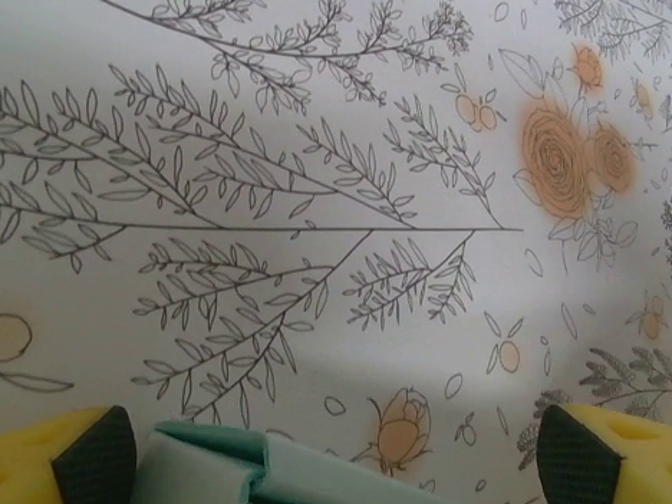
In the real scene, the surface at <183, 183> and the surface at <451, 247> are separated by 8.1cm, point to point.
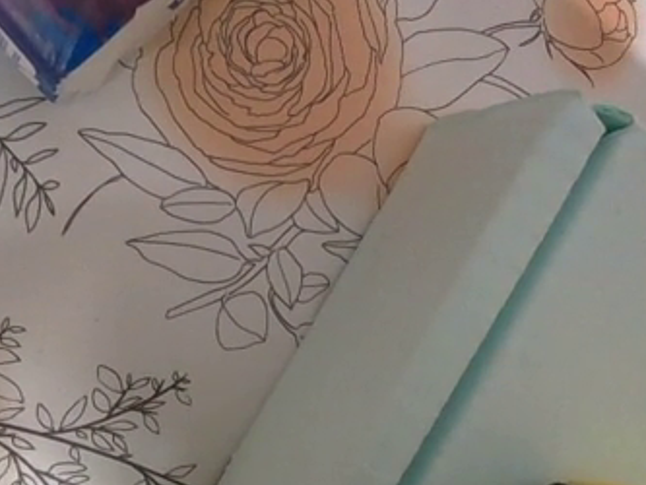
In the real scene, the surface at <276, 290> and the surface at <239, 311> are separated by 0.7cm, point to point.
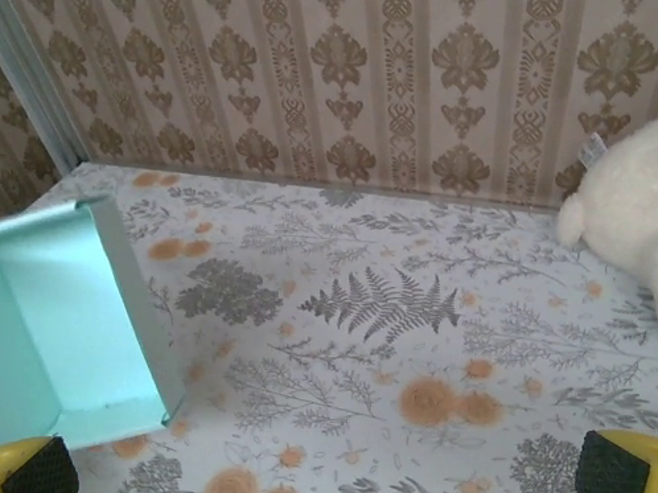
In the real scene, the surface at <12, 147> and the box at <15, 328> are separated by 55.8cm, point to point.
